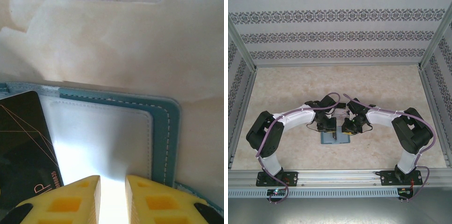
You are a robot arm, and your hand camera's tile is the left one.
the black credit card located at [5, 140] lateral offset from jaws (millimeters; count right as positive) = -55
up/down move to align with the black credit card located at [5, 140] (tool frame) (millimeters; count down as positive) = -20
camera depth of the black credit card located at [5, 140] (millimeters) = 93
